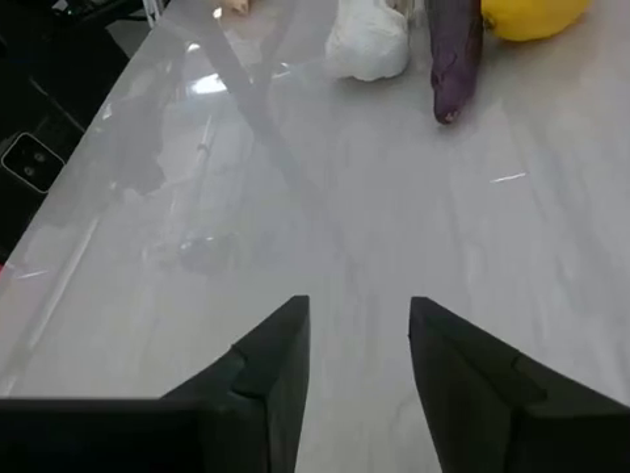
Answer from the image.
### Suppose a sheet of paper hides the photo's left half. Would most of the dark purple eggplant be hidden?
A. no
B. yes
A

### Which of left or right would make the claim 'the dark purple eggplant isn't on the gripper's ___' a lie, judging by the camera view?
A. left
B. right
B

